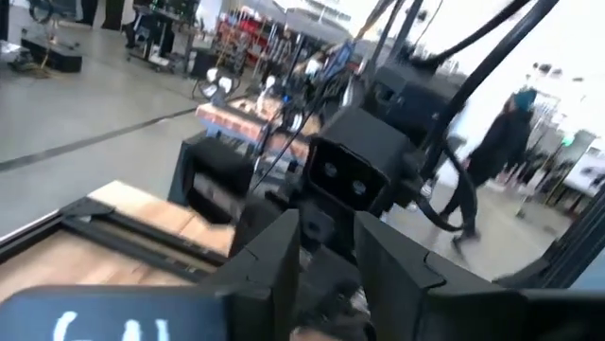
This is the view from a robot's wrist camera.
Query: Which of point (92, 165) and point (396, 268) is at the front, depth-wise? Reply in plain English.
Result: Point (396, 268) is closest.
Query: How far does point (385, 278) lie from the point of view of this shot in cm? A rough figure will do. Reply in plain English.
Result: I'd estimate 8 centimetres.
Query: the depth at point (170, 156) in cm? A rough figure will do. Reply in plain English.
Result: Depth: 261 centimetres.
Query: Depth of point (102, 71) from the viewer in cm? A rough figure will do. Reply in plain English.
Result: 395 centimetres from the camera.
